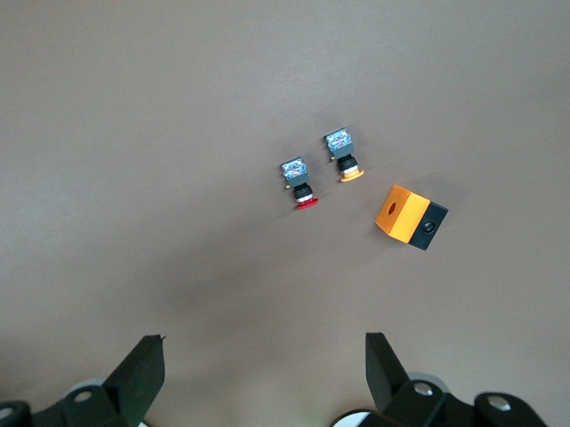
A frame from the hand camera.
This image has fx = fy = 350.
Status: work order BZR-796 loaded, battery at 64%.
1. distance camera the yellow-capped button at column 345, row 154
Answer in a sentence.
Looking through the camera, the yellow-capped button at column 345, row 154 is about 20.6 inches away.
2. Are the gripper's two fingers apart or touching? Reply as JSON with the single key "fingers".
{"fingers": "apart"}
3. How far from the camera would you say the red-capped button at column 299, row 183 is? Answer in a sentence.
The distance from the camera to the red-capped button at column 299, row 183 is 20.8 inches.
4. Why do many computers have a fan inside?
The fan moves air through the computer to carry heat away from parts such as the processor.
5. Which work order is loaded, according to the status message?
The loaded work order is BZR-796.
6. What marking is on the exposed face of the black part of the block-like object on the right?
A small round mark
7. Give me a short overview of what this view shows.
Two small parts with blue ends, one capped in yellow-orange and one in red, sit on a plain grey surface. To their right is an orange and black block-like object. Two black gripper fingers reach in from the bottom edge.
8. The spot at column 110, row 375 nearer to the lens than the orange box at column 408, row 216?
Yes
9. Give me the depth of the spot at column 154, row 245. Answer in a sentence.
Relative to the camera, the spot at column 154, row 245 sits at a depth of 22.7 inches.
